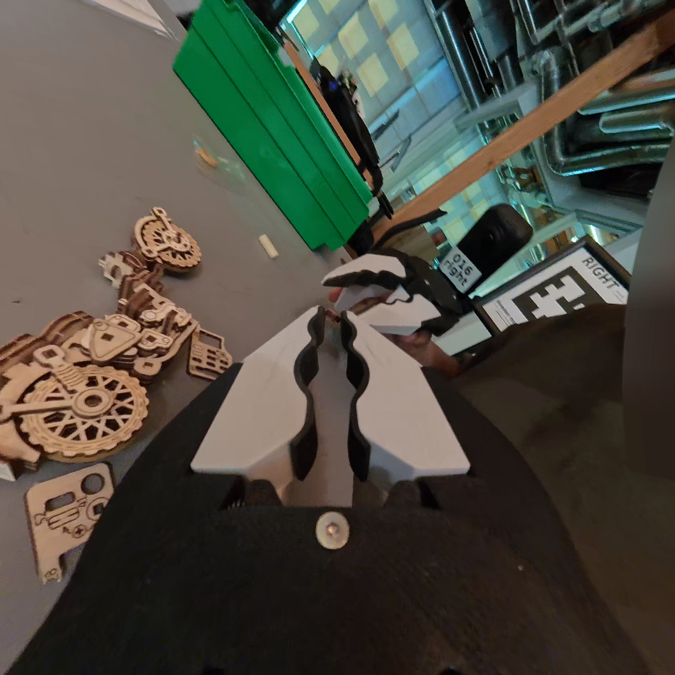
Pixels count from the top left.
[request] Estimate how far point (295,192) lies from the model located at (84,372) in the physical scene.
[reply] 0.348 m
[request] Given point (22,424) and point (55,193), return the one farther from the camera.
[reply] point (55,193)
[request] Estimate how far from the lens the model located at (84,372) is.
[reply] 0.103 m
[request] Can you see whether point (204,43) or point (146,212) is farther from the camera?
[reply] point (204,43)
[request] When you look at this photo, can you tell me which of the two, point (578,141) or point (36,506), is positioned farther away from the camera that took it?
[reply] point (578,141)
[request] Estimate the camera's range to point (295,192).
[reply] 0.380 m
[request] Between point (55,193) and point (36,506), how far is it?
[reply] 0.150 m
